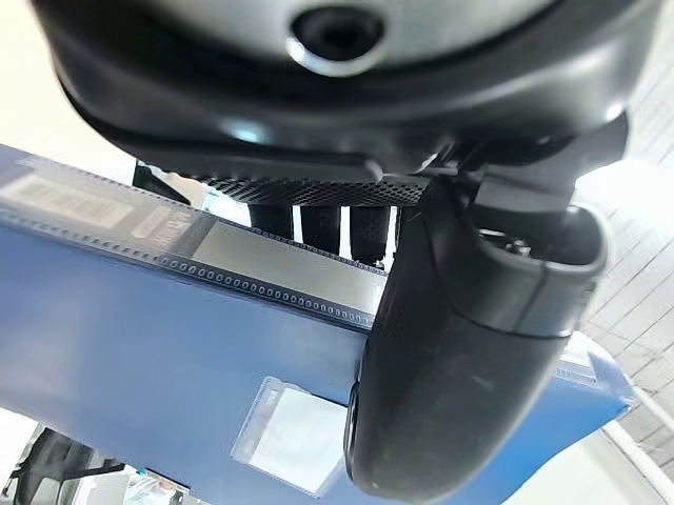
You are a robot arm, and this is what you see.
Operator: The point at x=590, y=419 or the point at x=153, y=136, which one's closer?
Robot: The point at x=153, y=136
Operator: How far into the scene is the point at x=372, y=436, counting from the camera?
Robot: Approximately 0.082 m
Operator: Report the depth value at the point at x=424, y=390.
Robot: Approximately 0.068 m
